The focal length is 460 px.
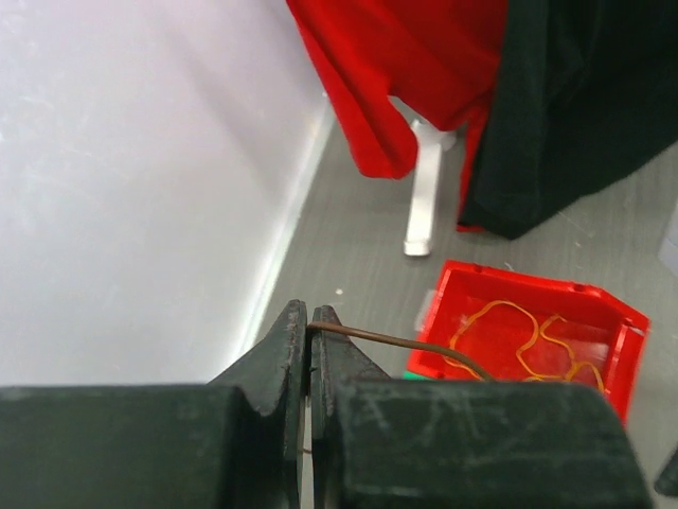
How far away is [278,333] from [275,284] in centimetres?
55.0

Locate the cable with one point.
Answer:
(396,344)

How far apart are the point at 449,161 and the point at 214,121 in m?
0.311

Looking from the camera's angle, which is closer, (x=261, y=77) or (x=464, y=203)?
(x=464, y=203)

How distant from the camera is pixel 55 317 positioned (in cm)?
42.1

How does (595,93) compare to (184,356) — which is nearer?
(595,93)

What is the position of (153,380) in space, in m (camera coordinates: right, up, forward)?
(-0.218, -0.147, 0.523)

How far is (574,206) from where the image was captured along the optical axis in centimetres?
52.2

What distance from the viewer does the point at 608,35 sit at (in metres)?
0.361

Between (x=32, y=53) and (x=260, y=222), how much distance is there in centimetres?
34.0

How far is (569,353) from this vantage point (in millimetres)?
459

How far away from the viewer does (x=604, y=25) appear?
13.55 inches

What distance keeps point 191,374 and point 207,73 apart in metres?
0.376

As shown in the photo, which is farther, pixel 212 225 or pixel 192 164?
pixel 212 225

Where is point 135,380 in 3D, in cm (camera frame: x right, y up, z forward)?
(-23.1, -14.2, 50.3)

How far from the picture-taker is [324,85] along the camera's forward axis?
42.5 cm

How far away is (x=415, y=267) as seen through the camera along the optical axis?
0.574 metres

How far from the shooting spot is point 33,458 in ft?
0.099
